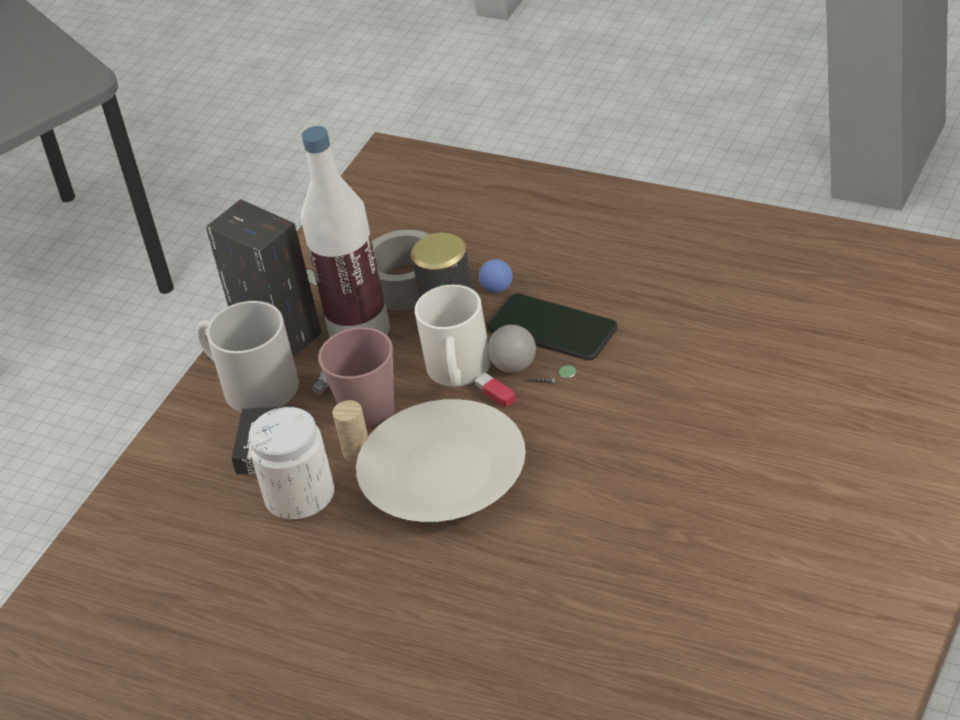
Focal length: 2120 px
- Measure the straight-line distance from the ball seen at (495,276) to the box seen at (265,267).
- 0.29 m.
- Measure the straight-line distance from the cup seen at (361,371) to the cylinder seen at (350,428).
- 0.12 m.
- Measure the straight-line distance from the point at (379,519) to the point at (286,644).
- 0.19 m.
- Measure the straight-line distance from the point at (295,309) to the point at (661,491).
- 0.52 m.
- Measure the straight-line distance from the point at (609,74) to the point at (259,237).
- 1.79 m.
- Is the cylinder seen at (350,428) less than 1.2 m out from the lens? (Y/N)
- N.
